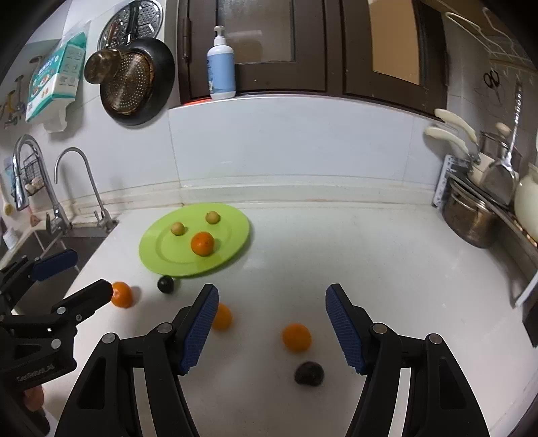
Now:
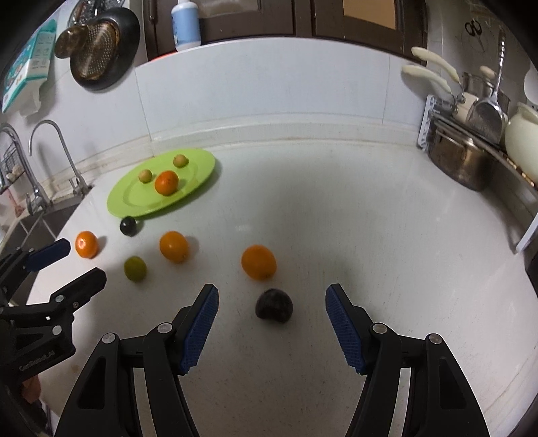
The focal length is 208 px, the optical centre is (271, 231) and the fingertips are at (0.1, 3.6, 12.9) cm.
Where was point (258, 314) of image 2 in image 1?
[296, 381]
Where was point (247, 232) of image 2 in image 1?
[282, 304]
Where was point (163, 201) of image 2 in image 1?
[199, 262]
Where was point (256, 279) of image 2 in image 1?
[294, 351]
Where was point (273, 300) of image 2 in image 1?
[309, 371]
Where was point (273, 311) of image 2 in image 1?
[309, 378]
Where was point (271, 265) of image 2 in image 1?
[307, 340]
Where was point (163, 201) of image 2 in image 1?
[199, 261]
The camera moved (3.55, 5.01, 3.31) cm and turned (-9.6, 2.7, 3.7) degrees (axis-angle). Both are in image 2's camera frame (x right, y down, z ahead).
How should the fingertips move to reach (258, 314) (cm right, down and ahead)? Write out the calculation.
Same point in image 1: (296, 381)
Lens distortion: too large to triangulate
Depth by eye ≈ 16.0 cm
Right of the camera ≈ -1.1 cm
Down from the camera ≈ 6.8 cm
From the fingertips = (right, down, depth) - fingertips = (-1.1, 6.8, 16.0) - (0.1, 3.6, 12.9) = (-1.2, 3.2, 3.1) cm
Would the fingertips close on that exact spot? no
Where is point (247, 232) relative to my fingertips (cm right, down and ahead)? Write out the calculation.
Same point in image 1: (282, 304)
Lens distortion: too large to triangulate
Depth by eye ≈ 24.3 cm
Right of the camera = (x - centre x) × depth / focal length = (247 - 271) × 24.3 / 208 = -2.8 cm
Down from the camera = (y - centre y) × depth / focal length = (232 - 231) × 24.3 / 208 = 0.1 cm
From the fingertips = (right, down, depth) - fingertips = (-2.8, 0.1, 24.3) - (0.1, 3.6, 12.9) = (-2.9, -3.5, 11.4) cm
Would the fingertips close on that exact spot? no
